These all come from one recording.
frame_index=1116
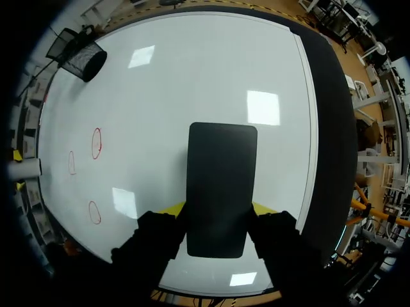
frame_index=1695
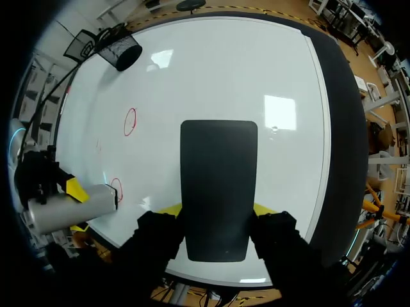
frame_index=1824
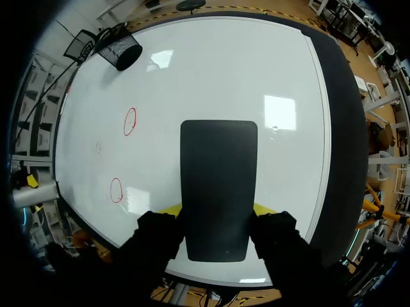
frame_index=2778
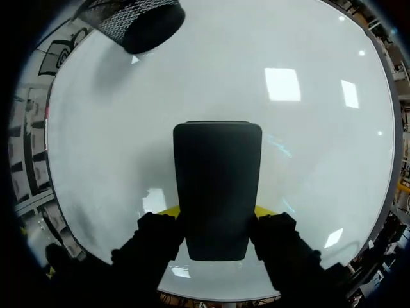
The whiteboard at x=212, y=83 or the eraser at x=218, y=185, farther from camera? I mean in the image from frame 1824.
Out of the whiteboard at x=212, y=83 and the eraser at x=218, y=185, the one further from the camera is the whiteboard.
